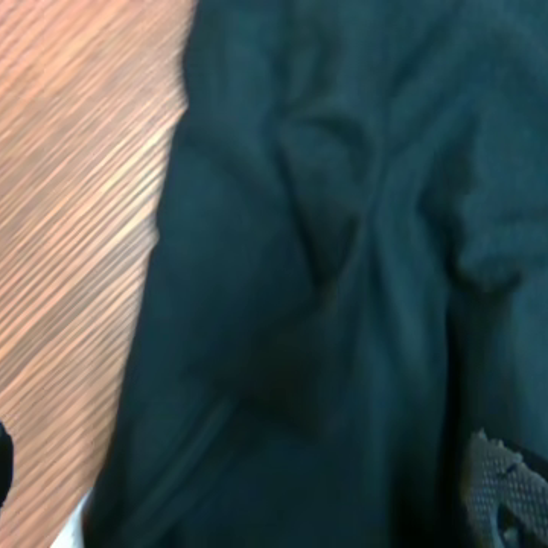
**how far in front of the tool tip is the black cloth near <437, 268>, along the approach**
About 10.2 cm, forward only.

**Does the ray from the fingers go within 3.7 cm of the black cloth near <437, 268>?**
No

